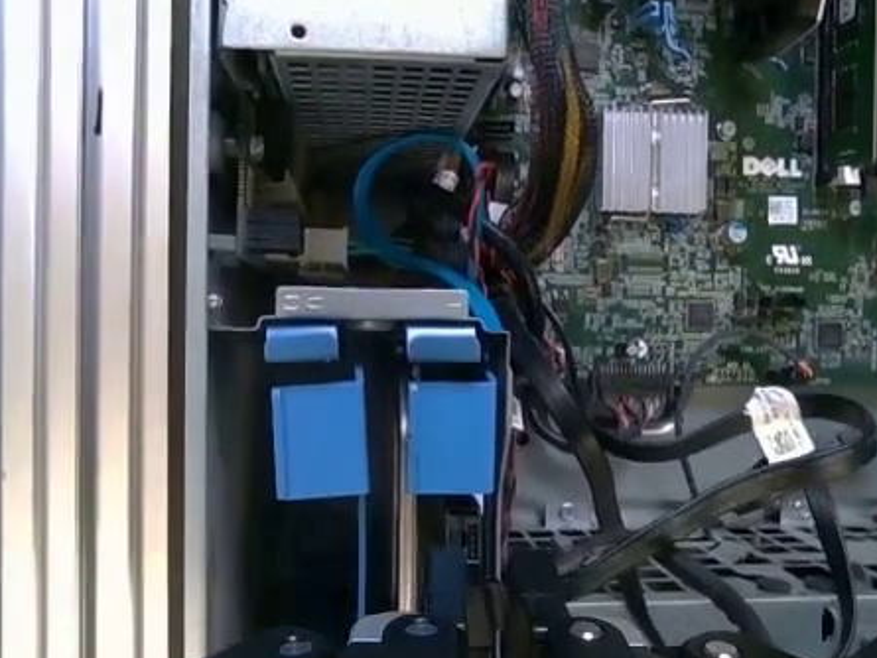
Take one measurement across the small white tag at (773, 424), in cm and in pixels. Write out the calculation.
Physical span ≈ 1.3 cm
Edges: (753, 433), (798, 414)
Span in pixels = sqrt((798 - 753)^2 + (433 - 414)^2) = 49 px
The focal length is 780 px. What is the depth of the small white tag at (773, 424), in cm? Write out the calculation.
Depth = focal length * physical span / span in pixels = 780 * 1.3 / 49 = 20.7 cm
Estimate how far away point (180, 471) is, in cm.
16.5
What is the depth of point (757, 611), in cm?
24.7
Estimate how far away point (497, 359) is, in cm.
18.4
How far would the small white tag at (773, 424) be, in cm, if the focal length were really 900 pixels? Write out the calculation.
Depth = focal length * physical span / span in pixels = 900 * 1.3 / 49 = 23.9 cm
